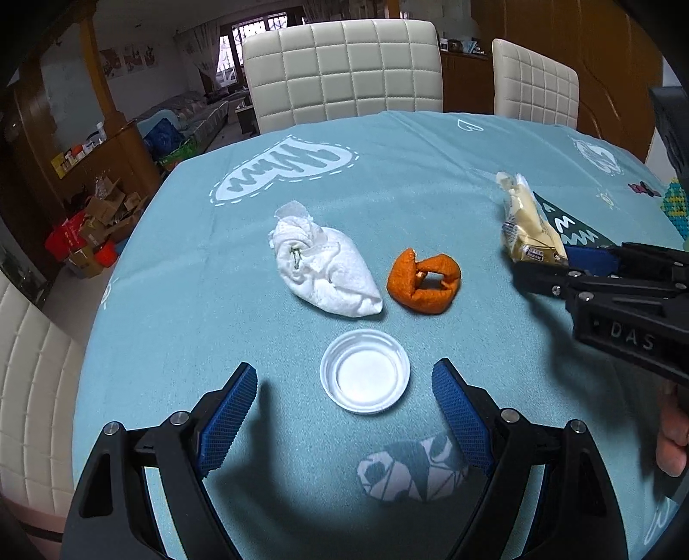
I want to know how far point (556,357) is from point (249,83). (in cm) In the real scene, point (556,357) and point (249,83) are separated by 59 cm, point to point.
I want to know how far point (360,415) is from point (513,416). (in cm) In the real scene, point (360,415) and point (513,416) are separated by 7 cm, point to point.
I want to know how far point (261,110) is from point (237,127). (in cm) In the real scene, point (261,110) and point (237,127) are separated by 352 cm, point to point.
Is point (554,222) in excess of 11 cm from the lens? yes
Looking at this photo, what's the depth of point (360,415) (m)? The estimated depth of point (360,415) from the camera is 0.11 m.
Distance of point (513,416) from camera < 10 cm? yes
